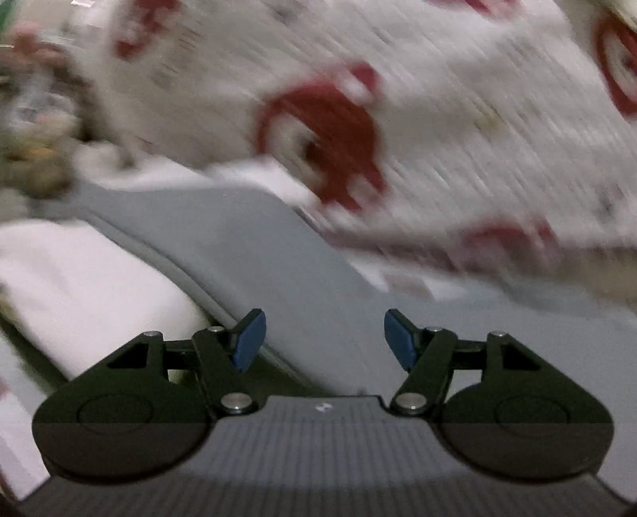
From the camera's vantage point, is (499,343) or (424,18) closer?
(499,343)

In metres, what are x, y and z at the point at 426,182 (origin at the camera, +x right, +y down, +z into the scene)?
(0.163, -0.131, 0.447)

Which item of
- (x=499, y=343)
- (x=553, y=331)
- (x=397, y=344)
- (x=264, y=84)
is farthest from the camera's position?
(x=264, y=84)

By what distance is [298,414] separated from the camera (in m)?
0.061

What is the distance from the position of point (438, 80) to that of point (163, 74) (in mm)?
450

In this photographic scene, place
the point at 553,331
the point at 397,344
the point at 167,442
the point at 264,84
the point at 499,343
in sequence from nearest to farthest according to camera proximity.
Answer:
the point at 167,442 → the point at 499,343 → the point at 397,344 → the point at 553,331 → the point at 264,84

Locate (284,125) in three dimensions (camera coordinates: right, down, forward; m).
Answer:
(-0.062, -0.213, 0.419)

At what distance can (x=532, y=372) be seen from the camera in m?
0.065

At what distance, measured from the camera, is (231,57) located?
36.2 cm

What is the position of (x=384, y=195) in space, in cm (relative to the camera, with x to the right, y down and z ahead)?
(9.6, -11.0, 46.1)

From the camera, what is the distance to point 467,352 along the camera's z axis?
0.291ft

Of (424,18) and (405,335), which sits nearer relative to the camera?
(405,335)

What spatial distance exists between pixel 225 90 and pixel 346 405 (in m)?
0.474

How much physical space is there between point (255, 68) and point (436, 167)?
32.5 centimetres

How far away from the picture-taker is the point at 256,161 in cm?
44.9

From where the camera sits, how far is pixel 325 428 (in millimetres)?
57

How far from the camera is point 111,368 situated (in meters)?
0.066

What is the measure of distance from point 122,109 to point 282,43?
31.4 centimetres

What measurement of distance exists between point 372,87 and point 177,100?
0.315m

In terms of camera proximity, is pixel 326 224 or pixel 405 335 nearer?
pixel 405 335

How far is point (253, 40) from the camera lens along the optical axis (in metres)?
0.349

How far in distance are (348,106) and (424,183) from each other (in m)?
0.170

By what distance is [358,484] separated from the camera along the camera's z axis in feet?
0.136
